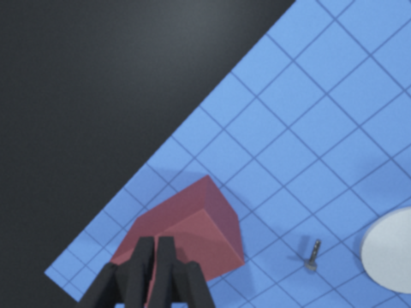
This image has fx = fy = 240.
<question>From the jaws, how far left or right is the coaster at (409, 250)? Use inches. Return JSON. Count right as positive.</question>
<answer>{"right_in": 9.2}</answer>
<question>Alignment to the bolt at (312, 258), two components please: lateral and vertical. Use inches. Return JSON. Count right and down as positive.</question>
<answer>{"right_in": 6.0, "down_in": 1.8}</answer>
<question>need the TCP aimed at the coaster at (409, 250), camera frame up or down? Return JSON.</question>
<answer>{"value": "down"}</answer>
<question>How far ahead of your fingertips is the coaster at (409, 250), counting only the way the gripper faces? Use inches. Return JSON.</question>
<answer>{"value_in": 2.0}</answer>
